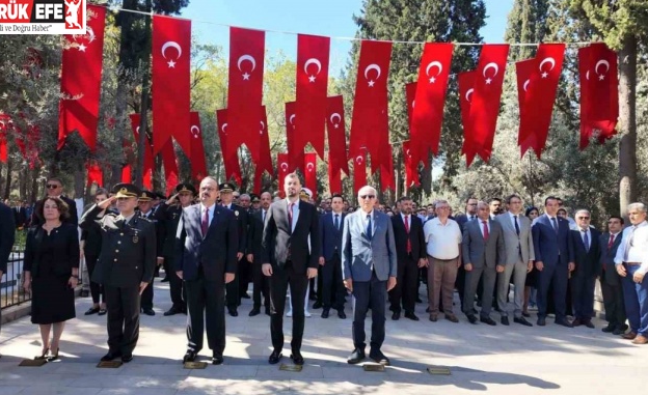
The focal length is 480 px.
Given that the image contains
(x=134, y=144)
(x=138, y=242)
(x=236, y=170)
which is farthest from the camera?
(x=134, y=144)

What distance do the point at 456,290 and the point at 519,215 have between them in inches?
160

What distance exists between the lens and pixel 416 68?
27636mm

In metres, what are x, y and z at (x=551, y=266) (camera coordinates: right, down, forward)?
(3.52, 1.08, 7.52)

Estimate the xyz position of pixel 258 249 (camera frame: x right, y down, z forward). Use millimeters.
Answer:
(-1083, 851, 7831)

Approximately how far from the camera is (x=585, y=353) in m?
5.82

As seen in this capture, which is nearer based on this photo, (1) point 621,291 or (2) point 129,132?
(1) point 621,291

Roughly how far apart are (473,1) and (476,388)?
29.4 meters

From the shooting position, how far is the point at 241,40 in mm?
8779

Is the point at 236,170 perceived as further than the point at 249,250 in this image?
Yes

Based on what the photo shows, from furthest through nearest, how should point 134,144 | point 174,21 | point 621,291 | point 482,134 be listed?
point 134,144
point 482,134
point 174,21
point 621,291

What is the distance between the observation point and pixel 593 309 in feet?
27.2

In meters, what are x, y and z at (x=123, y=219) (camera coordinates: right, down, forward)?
(-2.08, 0.23, 4.92)

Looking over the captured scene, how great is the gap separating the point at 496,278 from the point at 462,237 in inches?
33.3

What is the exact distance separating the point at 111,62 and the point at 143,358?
787 inches

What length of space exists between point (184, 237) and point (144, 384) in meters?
1.52

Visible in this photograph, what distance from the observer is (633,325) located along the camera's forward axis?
6.55 metres

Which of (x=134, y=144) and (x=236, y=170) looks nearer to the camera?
(x=236, y=170)

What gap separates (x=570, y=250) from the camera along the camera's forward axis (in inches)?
297

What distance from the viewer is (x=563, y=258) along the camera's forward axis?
752cm

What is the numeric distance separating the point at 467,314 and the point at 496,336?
0.94 m

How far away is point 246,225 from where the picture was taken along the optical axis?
7.98m

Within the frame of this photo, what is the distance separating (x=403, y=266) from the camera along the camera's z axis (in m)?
7.78
